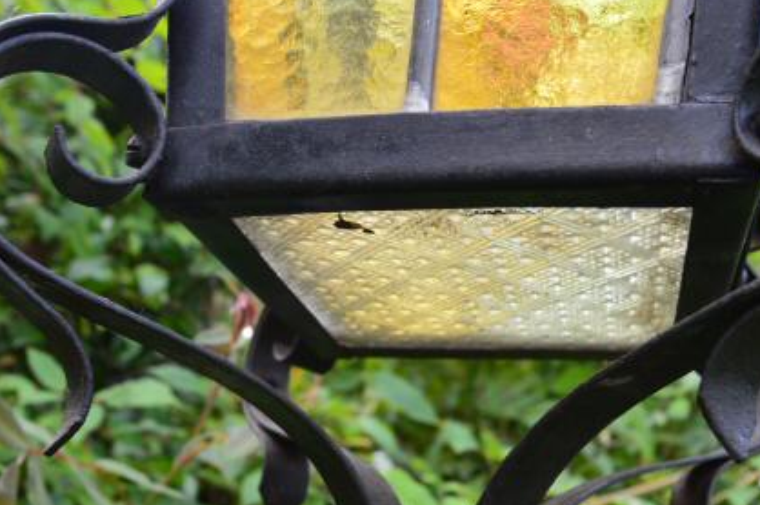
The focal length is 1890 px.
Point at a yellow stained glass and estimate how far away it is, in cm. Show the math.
Position in the image: (484, 277)
Edge pixels: (262, 255), (680, 280)
Span in pixels = √((680 − 262)² + (280 − 255)²) = 419 px
True span ≈ 15.1 cm
Distance = focal length × true span ÷ span in pixels = 1890 × 15.1 ÷ 419 = 68.1 cm
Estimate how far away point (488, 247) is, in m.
0.661
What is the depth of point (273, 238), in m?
0.670
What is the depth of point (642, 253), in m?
0.661
